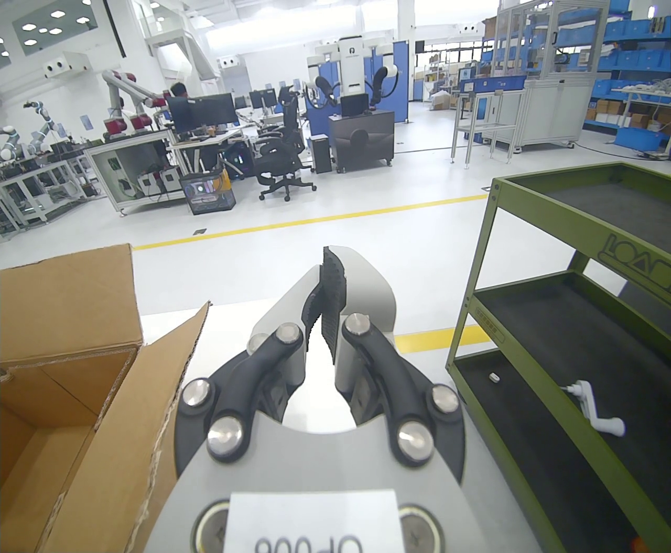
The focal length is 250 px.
Operator: Which is nearest the camera out of the spot at pixel [158, 68] and the spot at pixel [224, 103]? Return JSON.
Robot: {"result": "spot at pixel [224, 103]"}
Operator: Give the depth of the spot at pixel [145, 207] relative to the camera. Report lengths in feet. Return JSON.
Robot: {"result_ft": 10.8}
Operator: How far away from the viewer does the spot at pixel [257, 165] sit, in feet? Return JSON.
Robot: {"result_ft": 8.7}
Operator: camera to the spot at pixel [545, 268] distance pls
Report lengths in feet. Return JSON.
Robot: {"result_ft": 4.6}
Operator: Is the spot at pixel [191, 438] at less than 0.09 ft from the camera? Return JSON.
Robot: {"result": false}
Operator: What distance is the spot at pixel [192, 198] from the camera at, in feet? Return JSON.
Robot: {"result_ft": 9.1}
